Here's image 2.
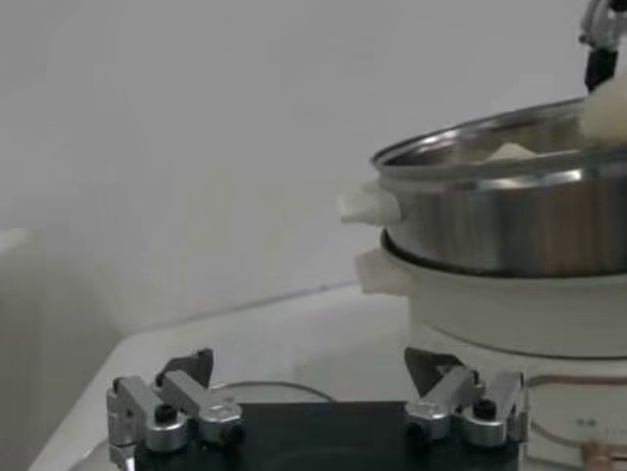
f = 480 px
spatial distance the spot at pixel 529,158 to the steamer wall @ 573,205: 34 millimetres
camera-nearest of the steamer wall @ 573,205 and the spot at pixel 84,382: the steamer wall @ 573,205
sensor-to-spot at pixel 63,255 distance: 712 millimetres
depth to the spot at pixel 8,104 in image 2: 656 millimetres
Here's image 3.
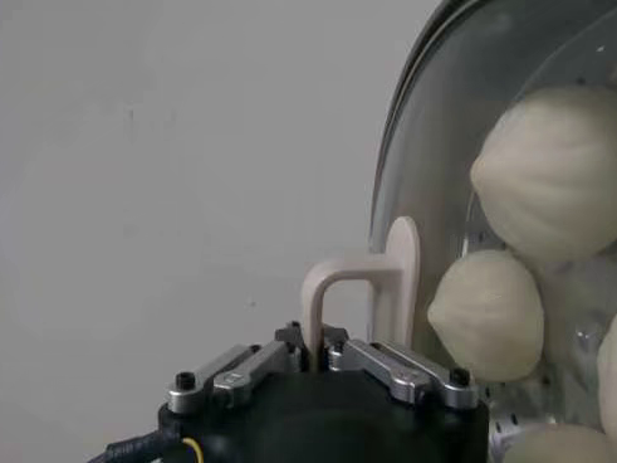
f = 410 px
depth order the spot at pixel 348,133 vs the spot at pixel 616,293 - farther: the spot at pixel 348,133
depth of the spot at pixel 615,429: 125 millimetres
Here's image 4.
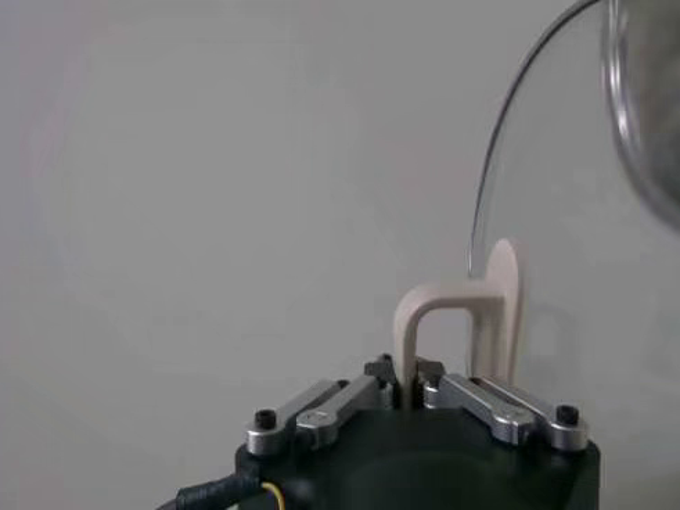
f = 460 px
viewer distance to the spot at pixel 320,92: 552 millimetres
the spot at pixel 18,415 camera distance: 819 millimetres
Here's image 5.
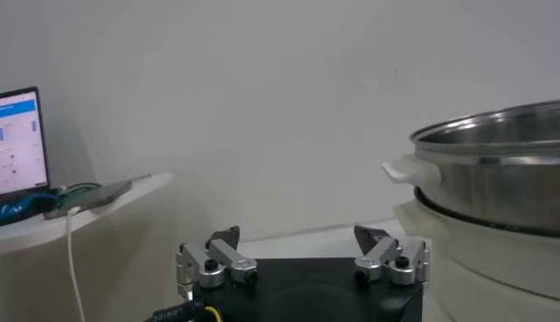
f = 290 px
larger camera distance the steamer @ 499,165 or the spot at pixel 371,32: the spot at pixel 371,32
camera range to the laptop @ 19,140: 643 millimetres
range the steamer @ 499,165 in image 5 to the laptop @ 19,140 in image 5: 875 millimetres
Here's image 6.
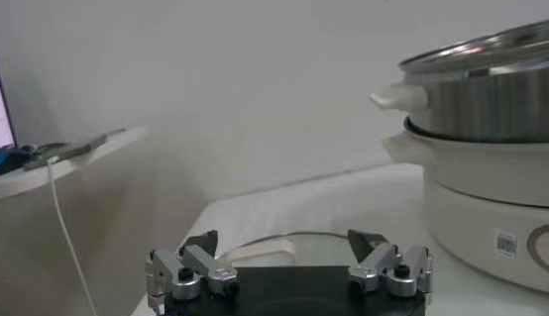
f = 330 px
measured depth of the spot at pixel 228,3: 643 millimetres
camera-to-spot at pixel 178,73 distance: 690 millimetres
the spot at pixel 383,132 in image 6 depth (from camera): 686 millimetres
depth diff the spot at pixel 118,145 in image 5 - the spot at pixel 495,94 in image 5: 126 millimetres
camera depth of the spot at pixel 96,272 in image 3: 488 millimetres
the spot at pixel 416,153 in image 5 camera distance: 327 millimetres
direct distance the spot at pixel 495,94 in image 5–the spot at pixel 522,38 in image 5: 113 millimetres
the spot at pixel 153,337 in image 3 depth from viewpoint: 499 millimetres
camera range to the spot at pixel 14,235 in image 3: 480 millimetres
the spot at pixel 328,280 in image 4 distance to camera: 608 millimetres
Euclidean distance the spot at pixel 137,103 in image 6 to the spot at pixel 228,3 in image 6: 293 millimetres
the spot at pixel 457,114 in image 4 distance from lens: 518 millimetres
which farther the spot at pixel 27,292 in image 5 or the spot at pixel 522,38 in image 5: the spot at pixel 27,292 in image 5
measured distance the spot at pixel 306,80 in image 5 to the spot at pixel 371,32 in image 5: 165 millimetres
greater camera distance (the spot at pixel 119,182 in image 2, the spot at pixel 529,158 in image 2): the spot at pixel 119,182 in image 2
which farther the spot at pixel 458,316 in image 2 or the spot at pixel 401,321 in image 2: the spot at pixel 401,321 in image 2
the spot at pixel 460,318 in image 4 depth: 583 millimetres
